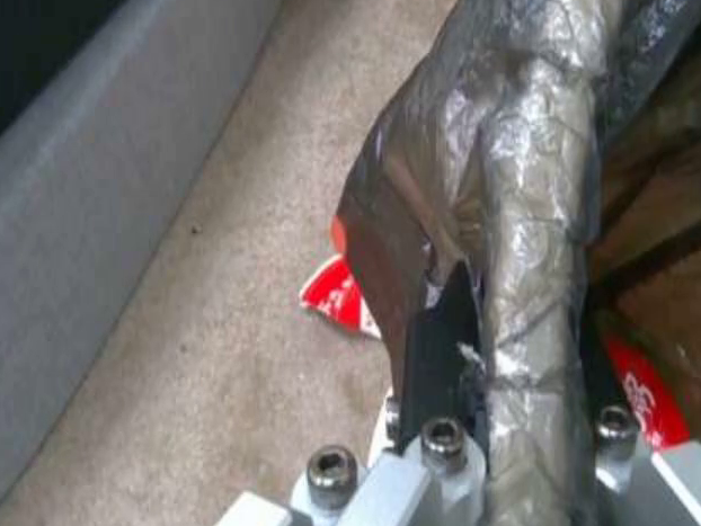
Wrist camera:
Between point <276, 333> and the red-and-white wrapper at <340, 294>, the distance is 0.088 m.
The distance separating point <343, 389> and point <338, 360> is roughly 0.026 m.
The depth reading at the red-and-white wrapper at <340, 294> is 0.557 m.
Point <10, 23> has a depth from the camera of 0.455 m.
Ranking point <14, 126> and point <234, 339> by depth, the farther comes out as point <234, 339>.
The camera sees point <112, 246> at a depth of 0.597 m.
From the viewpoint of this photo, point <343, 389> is 0.558 m away.
